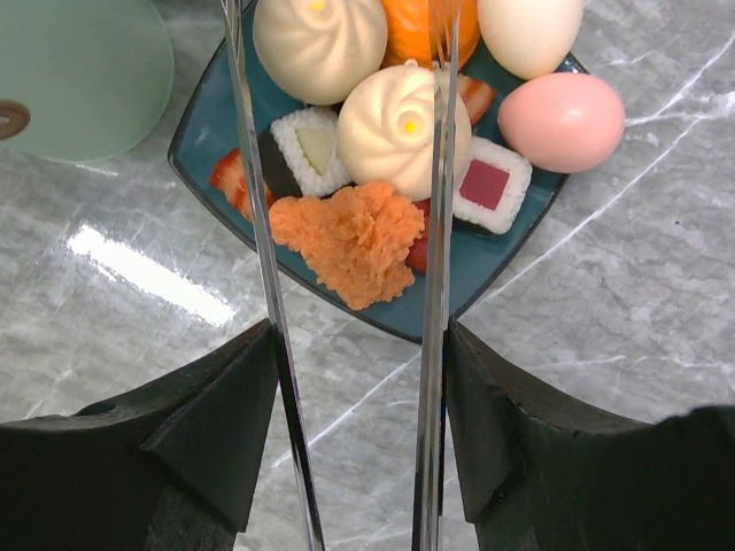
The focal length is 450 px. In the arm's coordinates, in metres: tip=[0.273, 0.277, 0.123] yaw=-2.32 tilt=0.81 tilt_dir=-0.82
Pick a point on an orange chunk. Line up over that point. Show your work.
Orange chunk: at (357, 235)
Spot straight below the gripper: (356, 298)
Error right in the image ≈ 0.000 m
Error up in the image ≈ 0.030 m
Image right, in the arm's axes = (cos(yaw), sin(yaw)) = (cos(-2.32), sin(-2.32)) = (-0.681, -0.732)
Image up, in the arm's axes = (-sin(yaw), cos(yaw)) = (0.732, -0.681)
Move = error right × image right + error up × image up = 0.000 × (-0.681, -0.732) + 0.030 × (0.732, -0.681) = (0.022, -0.020) m
Goal = tip + move = (0.273, 0.277) + (0.022, -0.020) = (0.295, 0.257) m
Distance to move = √(0.022² + (-0.020)²) = 0.030 m
Lined up before the move (within 0.02 m)? 0.030 ≥ 0.02, so no
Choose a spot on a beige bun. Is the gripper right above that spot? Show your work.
Beige bun: at (402, 127)
Spot straight below the gripper: (356, 298)
Error right in the image ≈ 0.018 m
Error up in the image ≈ 0.074 m
Image right, in the arm's axes = (cos(yaw), sin(yaw)) = (cos(-2.32), sin(-2.32)) = (-0.681, -0.732)
Image up, in the arm's axes = (-sin(yaw), cos(yaw)) = (0.732, -0.681)
Move = error right × image right + error up × image up = 0.018 × (-0.681, -0.732) + 0.074 × (0.732, -0.681) = (0.042, -0.064) m
Goal = tip + move = (0.273, 0.277) + (0.042, -0.064) = (0.315, 0.213) m
Distance to move = √(0.042² + (-0.064)²) = 0.077 m
Lined up (within 0.02 m)? 0.077 ≥ 0.02, so no
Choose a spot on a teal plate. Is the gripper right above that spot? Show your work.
Teal plate: at (459, 270)
Spot straight below the gripper: (356, 298)
Error right in the image ≈ 0.057 m
Error up in the image ≈ 0.012 m
Image right, in the arm's axes = (cos(yaw), sin(yaw)) = (cos(-2.32), sin(-2.32)) = (-0.681, -0.732)
Image up, in the arm's axes = (-sin(yaw), cos(yaw)) = (0.732, -0.681)
Move = error right × image right + error up × image up = 0.057 × (-0.681, -0.732) + 0.012 × (0.732, -0.681) = (-0.030, -0.050) m
Goal = tip + move = (0.273, 0.277) + (-0.030, -0.050) = (0.243, 0.227) m
Distance to move = √((-0.030)² + (-0.050)²) = 0.058 m
Lined up (within 0.02 m)? 0.058 ≥ 0.02, so no
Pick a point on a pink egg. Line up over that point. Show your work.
Pink egg: at (563, 121)
Spot straight below the gripper: (356, 298)
Error right in the image ≈ 0.096 m
Error up in the image ≈ 0.084 m
Image right, in the arm's axes = (cos(yaw), sin(yaw)) = (cos(-2.32), sin(-2.32)) = (-0.681, -0.732)
Image up, in the arm's axes = (-sin(yaw), cos(yaw)) = (0.732, -0.681)
Move = error right × image right + error up × image up = 0.096 × (-0.681, -0.732) + 0.084 × (0.732, -0.681) = (-0.004, -0.127) m
Goal = tip + move = (0.273, 0.277) + (-0.004, -0.127) = (0.269, 0.150) m
Distance to move = √((-0.004)² + (-0.127)²) = 0.127 m
Lined up before the move (within 0.02 m)? 0.127 ≥ 0.02, so no
